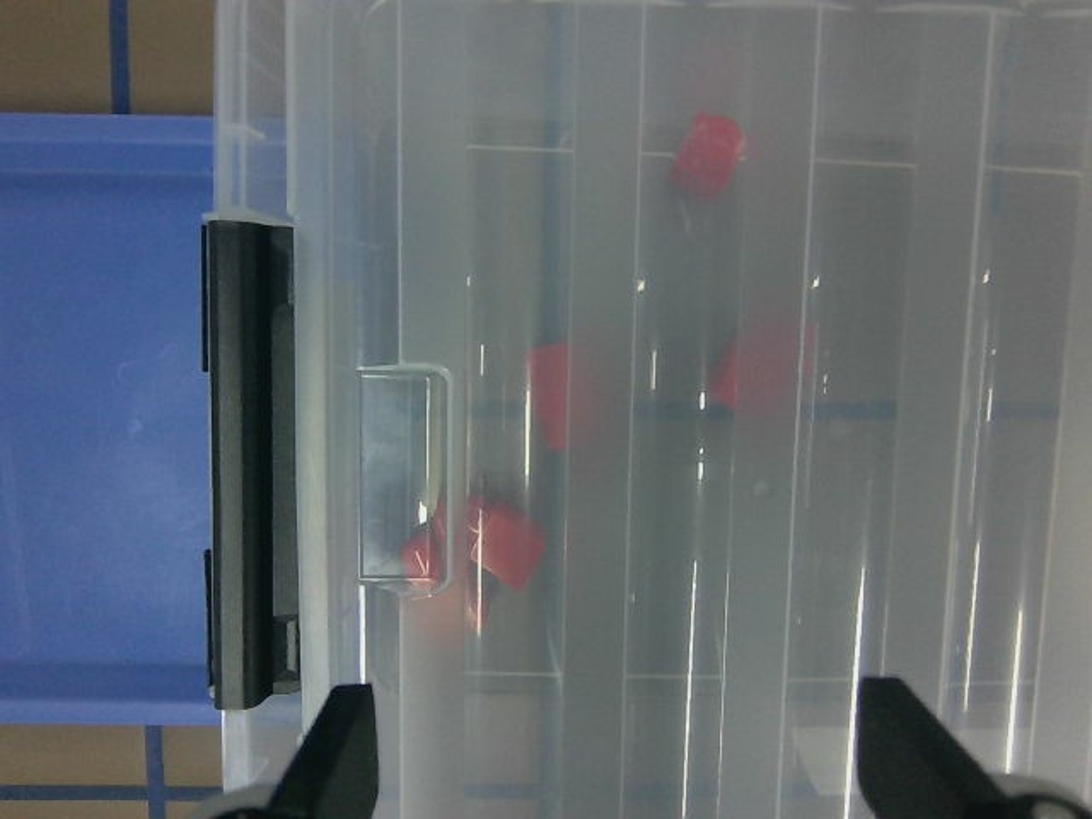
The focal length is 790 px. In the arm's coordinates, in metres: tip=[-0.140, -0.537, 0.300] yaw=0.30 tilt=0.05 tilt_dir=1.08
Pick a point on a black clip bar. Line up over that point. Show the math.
Black clip bar: pixel (248, 463)
Where the gripper would land: (556, 472)
Error right in the picture ≈ -0.116 m
Error up in the picture ≈ 0.033 m
Picture right, in the arm's axes = (cos(yaw), sin(yaw)) = (cos(0.30), sin(0.30)) = (0.955, 0.296)
Picture up, in the arm's axes = (-sin(yaw), cos(yaw)) = (-0.296, 0.955)
Move = error right * picture right + error up * picture up = -0.116 * (0.955, 0.296) + 0.033 * (-0.296, 0.955) = (-0.121, -0.003) m
New position = tip + move = (-0.140, -0.537) + (-0.121, -0.003) = (-0.261, -0.540) m
Length of the move = sqrt((-0.121)^2 + (-0.003)^2) = 0.121 m
Lined up before the move (within 0.02 m)? 0.121 >= 0.02, so no
